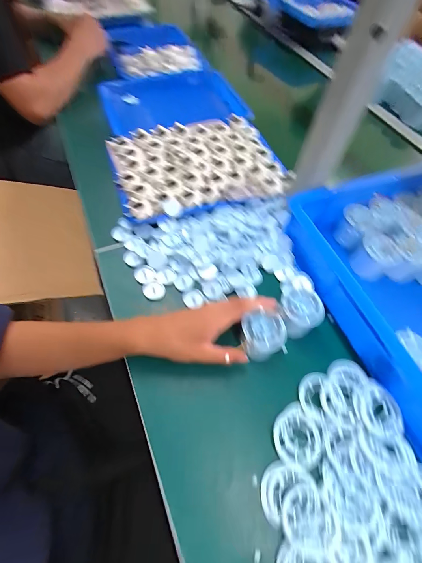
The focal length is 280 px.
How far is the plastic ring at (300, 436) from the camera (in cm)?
33.7
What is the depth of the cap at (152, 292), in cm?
43.9
